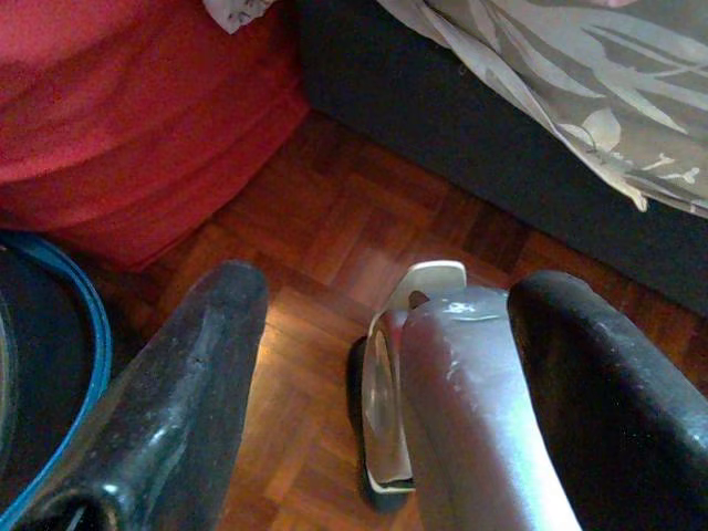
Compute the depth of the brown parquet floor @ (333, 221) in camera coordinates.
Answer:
0.612 meters
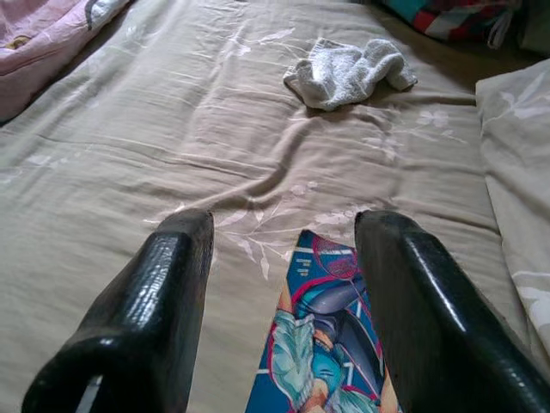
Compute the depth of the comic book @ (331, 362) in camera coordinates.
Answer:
0.283 meters
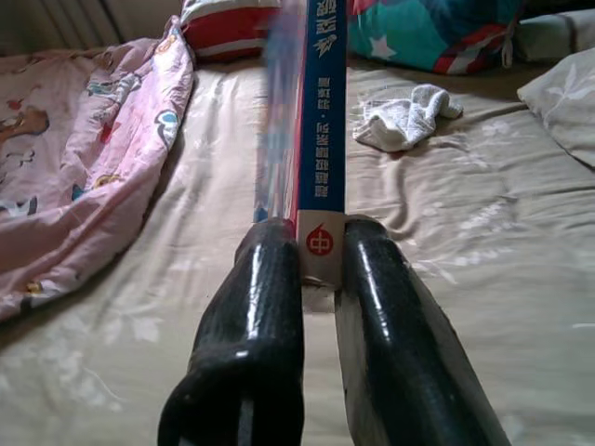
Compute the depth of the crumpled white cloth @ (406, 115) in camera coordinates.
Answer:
0.654 meters
